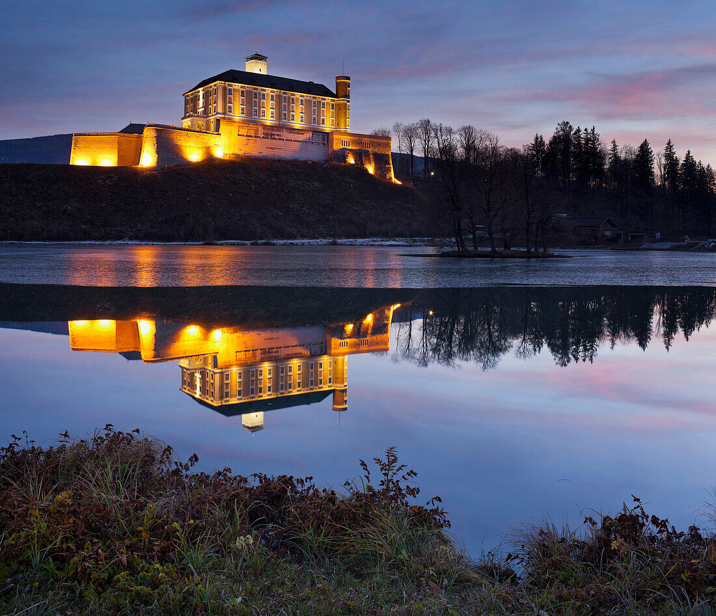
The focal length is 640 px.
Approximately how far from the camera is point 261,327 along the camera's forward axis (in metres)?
11.9

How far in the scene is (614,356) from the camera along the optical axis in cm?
998

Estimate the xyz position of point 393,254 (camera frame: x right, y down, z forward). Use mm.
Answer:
(2889, -4399, 51969)

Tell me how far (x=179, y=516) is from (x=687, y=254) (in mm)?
64132

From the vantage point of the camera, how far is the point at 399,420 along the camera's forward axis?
637cm

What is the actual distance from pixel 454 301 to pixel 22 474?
45.3 ft

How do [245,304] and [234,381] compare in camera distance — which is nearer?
[234,381]

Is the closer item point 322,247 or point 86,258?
point 86,258

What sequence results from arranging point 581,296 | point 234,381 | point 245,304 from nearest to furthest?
point 234,381, point 245,304, point 581,296

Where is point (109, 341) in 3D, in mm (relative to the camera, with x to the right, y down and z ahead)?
(-4219, 564, 10844)

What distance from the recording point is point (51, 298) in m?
16.7

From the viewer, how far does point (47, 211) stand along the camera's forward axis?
7419 cm

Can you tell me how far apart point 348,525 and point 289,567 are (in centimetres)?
54

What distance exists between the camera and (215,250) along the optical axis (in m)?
52.5

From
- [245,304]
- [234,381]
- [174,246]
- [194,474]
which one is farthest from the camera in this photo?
[174,246]

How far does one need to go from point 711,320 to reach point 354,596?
45.2 feet

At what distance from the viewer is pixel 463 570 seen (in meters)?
3.47

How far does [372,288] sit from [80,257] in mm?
25075

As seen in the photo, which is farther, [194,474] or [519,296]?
[519,296]

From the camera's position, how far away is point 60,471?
4.64m

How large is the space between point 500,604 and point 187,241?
232 feet

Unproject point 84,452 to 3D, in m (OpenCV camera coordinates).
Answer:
(-2.08, 1.10, 4.87)

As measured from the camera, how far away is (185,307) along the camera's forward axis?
15.1m
